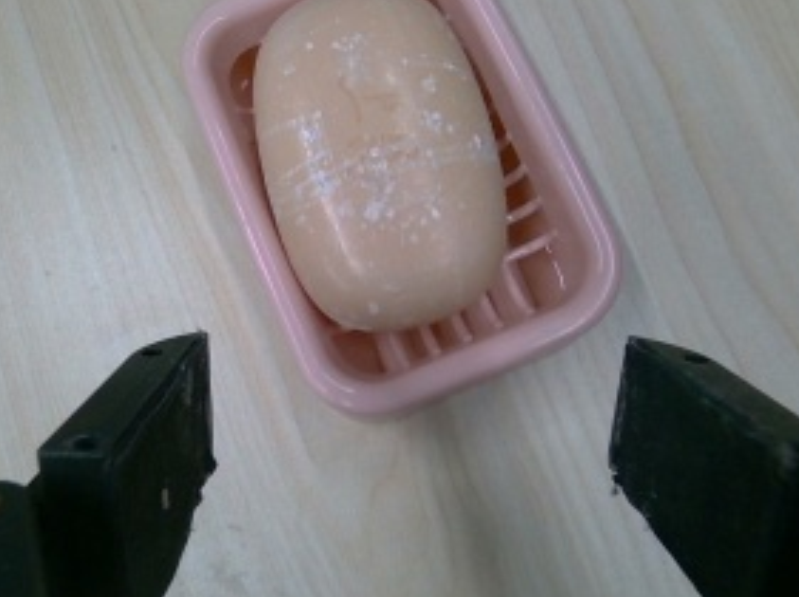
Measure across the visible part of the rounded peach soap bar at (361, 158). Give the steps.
True span ~ 5.6 cm
Edge pixels: (265, 183), (489, 127)
Span in pixels = sqrt((489 - 265)**2 + (183 - 127)**2) = 231 px
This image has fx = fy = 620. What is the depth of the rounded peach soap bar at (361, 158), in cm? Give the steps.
Depth = focal length * true span / span in pixels = 620 * 5.6 / 231 = 15.0 cm
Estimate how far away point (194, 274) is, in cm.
19.2
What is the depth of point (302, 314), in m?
0.154
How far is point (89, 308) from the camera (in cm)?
19.4
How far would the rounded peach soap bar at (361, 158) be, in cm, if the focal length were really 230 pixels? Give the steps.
Depth = focal length * true span / span in pixels = 230 * 5.6 / 231 = 5.6 cm
